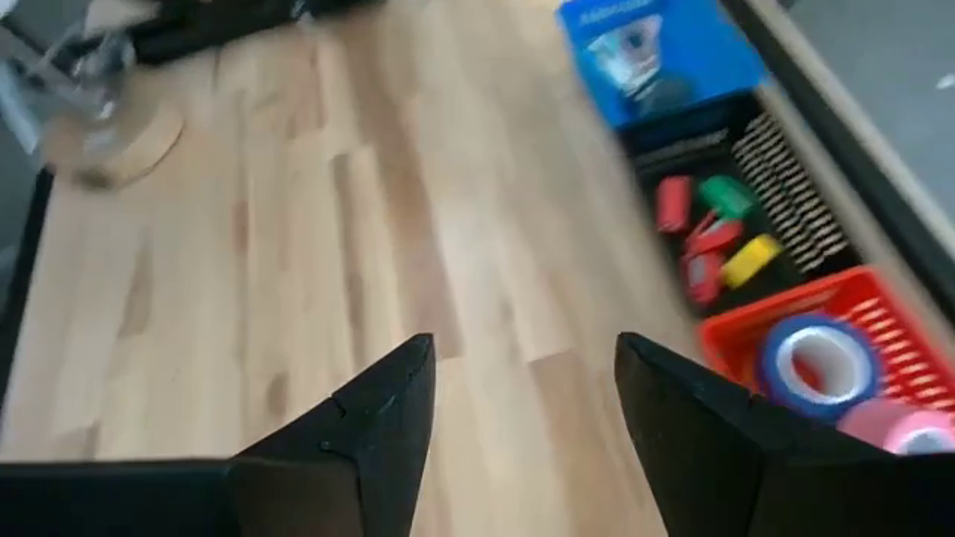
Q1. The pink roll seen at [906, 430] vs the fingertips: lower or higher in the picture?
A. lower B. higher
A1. A

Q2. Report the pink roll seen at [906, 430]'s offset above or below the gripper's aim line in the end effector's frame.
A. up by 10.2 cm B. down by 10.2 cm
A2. B

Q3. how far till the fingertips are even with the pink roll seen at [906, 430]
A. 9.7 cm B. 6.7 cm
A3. A

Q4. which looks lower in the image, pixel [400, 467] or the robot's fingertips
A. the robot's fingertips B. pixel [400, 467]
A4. B

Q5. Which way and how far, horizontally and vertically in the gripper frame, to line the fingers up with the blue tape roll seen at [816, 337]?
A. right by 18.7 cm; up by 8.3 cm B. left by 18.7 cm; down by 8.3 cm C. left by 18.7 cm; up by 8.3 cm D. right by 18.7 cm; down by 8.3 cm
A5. D

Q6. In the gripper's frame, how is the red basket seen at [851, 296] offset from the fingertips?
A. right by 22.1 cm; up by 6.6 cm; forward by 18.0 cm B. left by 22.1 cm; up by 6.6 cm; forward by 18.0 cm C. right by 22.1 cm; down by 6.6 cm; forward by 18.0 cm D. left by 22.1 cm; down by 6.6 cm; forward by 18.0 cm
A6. C

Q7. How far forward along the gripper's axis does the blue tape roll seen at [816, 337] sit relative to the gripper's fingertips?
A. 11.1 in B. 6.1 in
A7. B

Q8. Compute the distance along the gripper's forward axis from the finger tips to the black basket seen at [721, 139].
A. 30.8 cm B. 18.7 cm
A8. A

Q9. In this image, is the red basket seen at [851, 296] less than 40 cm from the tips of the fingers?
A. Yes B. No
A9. A

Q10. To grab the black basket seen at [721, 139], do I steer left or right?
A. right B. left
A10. A

